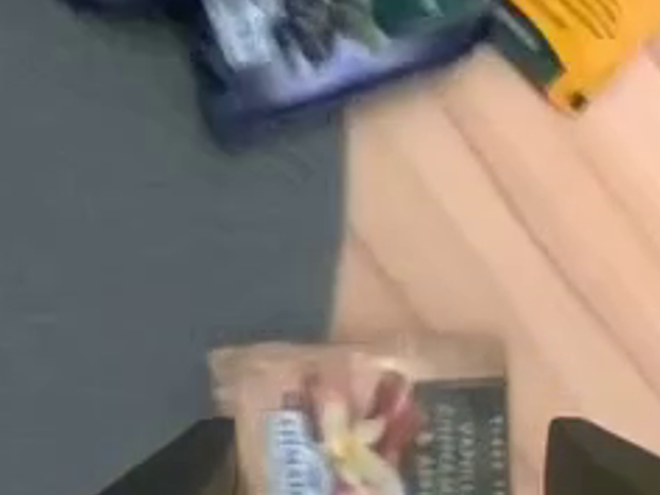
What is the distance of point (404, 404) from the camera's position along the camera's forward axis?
224mm

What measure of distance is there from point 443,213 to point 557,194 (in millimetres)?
31

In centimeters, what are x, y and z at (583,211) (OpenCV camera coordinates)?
(6.6, -0.9, 23.8)

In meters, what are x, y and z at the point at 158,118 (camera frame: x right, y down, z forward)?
(-0.043, -0.032, 0.227)

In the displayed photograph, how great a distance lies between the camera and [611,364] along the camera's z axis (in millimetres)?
234

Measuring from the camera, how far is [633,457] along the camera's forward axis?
0.092 m

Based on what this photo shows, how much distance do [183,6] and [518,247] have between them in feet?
0.339

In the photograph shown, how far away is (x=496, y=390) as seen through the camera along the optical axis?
22.8 centimetres

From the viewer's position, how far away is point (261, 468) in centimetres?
21.1

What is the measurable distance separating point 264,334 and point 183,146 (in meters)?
0.051

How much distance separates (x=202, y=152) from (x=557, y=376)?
0.350ft

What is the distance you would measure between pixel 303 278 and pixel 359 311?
1.7 cm

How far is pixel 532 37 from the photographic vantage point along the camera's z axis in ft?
0.786

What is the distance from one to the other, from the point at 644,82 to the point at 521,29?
0.037m

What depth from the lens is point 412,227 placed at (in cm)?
23.3

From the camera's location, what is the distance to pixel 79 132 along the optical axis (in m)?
0.225

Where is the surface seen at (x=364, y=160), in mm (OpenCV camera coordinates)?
(9, -22, 234)

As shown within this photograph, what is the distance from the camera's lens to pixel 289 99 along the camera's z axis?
0.223 m
